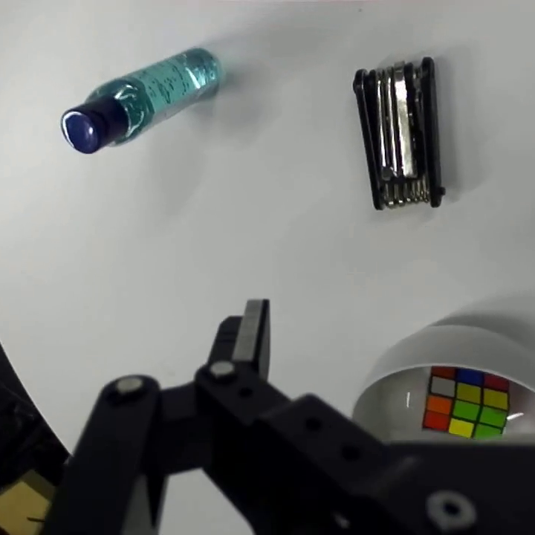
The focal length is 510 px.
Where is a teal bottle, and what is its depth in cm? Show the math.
Pixel: (143, 97)
Opposite edges: (129, 74), (154, 124)
Apparent size = √((154 - 129)² + (124 - 74)²) = 56 px
Physical size ≈ 2.9 cm
Depth = focal length × physical size / apparent size = 510 × 2.9 / 56 = 26.4 cm
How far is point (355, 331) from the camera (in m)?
0.428
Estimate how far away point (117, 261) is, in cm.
47.6
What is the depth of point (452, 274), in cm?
37.0
